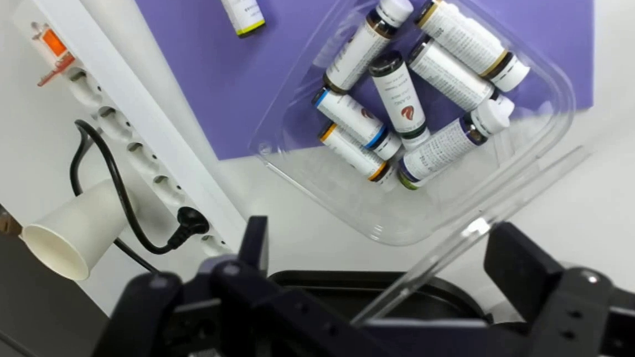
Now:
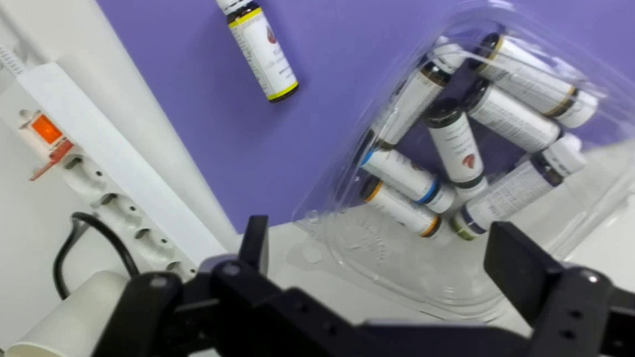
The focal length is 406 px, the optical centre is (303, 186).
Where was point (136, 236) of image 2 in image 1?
[130, 148]
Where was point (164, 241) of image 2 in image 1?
[154, 156]
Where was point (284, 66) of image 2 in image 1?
[250, 3]
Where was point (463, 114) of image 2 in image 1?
[402, 67]
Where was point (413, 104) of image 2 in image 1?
[361, 52]
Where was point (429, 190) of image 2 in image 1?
[375, 137]
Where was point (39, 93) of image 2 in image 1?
[47, 9]
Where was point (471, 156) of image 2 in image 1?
[410, 108]
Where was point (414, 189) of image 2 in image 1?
[361, 134]
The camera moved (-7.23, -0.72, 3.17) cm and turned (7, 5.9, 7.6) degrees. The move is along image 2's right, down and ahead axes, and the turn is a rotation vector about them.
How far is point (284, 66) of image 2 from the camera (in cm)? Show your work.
Match in image 1: (250, 3)
Lens distortion: small
Corrected for the turn = (250, 3) rotated by (-7, -5.9, -7.6) degrees = (190, 68)
Parallax in x = 190 - 284 = -94 px
Pixels from centre = 190 - 303 = -113 px
Depth = (focal length * move right - pixels from centre * move ahead) / parallax = (406 * (-7.23) - (-113) * 3.17) / (-94) = (-2935.38 - (-358.21)) / (-94) = -2577.17 / (-94) = 27.4 cm
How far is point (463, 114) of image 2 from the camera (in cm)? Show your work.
Match in image 1: (402, 67)
Lens distortion: small
Corrected for the turn = (402, 67) rotated by (-7, -5.9, -7.6) degrees = (344, 112)
Parallax in x = 344 - 463 = -119 px
Pixels from centre = 344 - 303 = 41 px
Depth = (focal length * move right - pixels from centre * move ahead) / parallax = (406 * (-7.23) - 41 * 3.17) / (-119) = (-2935.38 - 129.97) / (-119) = -3065.35 / (-119) = 25.8 cm
